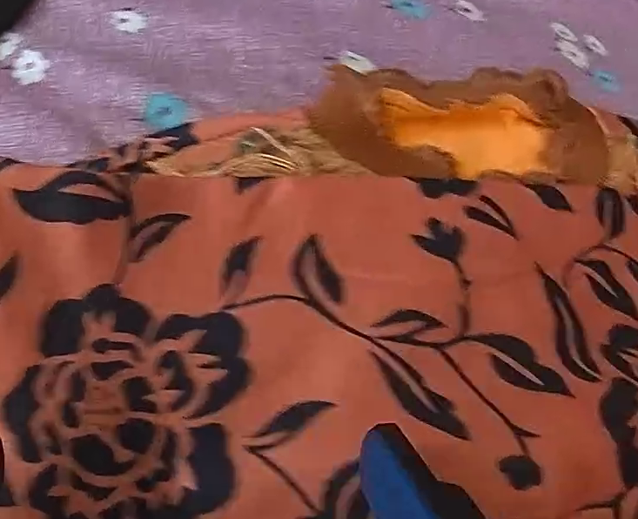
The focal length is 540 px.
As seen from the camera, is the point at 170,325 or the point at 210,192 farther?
the point at 210,192

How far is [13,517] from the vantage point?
0.349 ft

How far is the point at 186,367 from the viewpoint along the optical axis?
140 millimetres

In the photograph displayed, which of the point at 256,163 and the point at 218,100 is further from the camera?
the point at 218,100

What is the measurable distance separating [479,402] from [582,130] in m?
0.177

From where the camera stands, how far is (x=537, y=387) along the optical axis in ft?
0.497

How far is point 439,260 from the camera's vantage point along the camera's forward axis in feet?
0.573

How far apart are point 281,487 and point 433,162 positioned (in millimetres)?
144

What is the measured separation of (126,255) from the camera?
0.518 feet

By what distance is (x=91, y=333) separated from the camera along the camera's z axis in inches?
5.49

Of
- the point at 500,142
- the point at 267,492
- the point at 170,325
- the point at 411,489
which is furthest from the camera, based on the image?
the point at 500,142

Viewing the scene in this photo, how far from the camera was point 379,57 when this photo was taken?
27.6 cm

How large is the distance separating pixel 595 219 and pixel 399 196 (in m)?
0.089

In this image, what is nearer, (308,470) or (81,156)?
(308,470)

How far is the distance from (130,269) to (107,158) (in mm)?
68

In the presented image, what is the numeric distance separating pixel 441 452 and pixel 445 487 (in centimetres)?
4.6

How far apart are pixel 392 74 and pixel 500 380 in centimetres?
15.7

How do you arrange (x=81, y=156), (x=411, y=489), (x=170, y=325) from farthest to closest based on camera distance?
(x=81, y=156)
(x=170, y=325)
(x=411, y=489)

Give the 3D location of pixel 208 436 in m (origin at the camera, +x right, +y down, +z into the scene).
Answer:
(-0.027, 0.046, 0.130)

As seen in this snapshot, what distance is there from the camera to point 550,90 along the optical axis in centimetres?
25.6

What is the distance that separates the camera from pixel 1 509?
107 mm

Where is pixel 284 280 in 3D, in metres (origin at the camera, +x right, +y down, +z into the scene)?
(-0.011, 0.006, 0.163)

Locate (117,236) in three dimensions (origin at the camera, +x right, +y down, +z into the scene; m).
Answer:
(-0.063, -0.008, 0.160)
